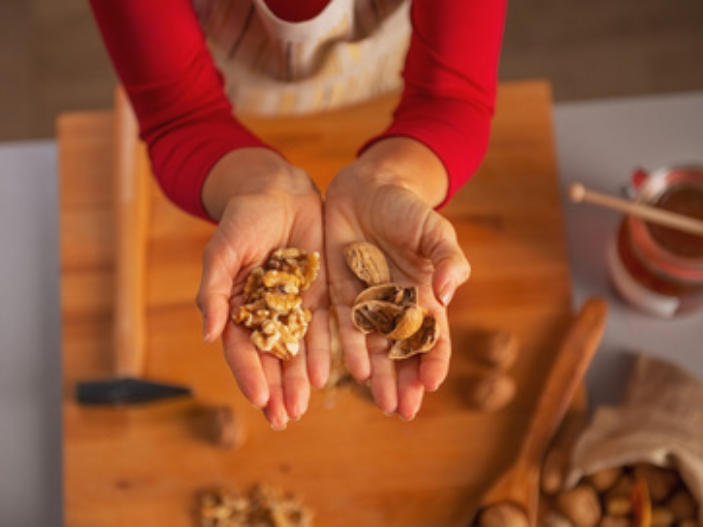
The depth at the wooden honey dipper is 93 cm.
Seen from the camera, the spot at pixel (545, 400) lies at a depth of 97 cm.
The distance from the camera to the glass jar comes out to 96 cm.
